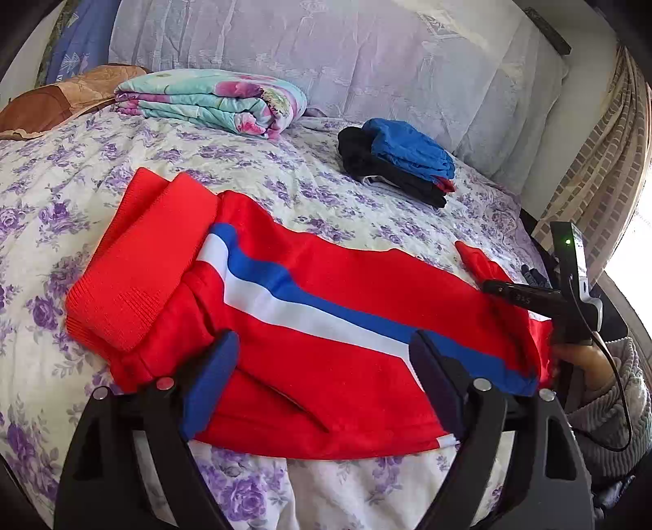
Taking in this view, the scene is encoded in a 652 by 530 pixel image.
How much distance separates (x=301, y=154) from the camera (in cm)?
46.9

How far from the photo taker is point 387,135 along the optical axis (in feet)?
1.487

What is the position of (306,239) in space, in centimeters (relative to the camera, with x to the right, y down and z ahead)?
(-1.2, -2.2, 18.5)

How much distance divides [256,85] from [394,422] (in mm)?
545

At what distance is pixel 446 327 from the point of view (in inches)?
7.92

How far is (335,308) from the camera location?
16.2 centimetres

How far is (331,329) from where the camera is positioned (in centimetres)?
14.4

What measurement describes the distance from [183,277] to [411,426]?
0.137 metres

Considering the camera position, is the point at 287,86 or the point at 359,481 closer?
the point at 359,481

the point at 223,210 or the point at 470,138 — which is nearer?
the point at 223,210

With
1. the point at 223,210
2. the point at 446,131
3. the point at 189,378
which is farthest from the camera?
the point at 446,131

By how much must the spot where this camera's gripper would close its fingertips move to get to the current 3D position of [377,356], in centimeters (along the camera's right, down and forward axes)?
(3.3, 1.9, 1.3)

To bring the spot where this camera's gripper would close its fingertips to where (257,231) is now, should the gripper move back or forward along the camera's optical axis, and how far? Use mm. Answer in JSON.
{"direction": "forward", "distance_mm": 20}

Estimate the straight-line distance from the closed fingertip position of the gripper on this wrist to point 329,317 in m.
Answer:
0.022

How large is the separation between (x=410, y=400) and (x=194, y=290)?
0.418 ft

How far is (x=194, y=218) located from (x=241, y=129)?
0.390 m

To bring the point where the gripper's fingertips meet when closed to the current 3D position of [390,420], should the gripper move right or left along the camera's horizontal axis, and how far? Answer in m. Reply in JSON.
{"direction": "right", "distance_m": 0.035}

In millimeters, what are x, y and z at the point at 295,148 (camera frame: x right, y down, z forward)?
(-58, -253, 483)

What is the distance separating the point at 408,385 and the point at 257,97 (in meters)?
0.510

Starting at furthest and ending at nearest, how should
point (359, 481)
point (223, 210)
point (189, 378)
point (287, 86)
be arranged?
point (287, 86) > point (223, 210) > point (359, 481) > point (189, 378)

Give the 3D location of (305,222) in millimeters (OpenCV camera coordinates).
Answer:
(-19, -49, 265)

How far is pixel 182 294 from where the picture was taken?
9.1 centimetres

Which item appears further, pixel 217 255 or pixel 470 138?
pixel 470 138

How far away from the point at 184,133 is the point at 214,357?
15.73 inches

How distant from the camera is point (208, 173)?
9.73 inches

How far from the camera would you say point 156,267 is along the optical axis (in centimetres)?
8.5

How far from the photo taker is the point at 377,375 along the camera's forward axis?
13.1cm
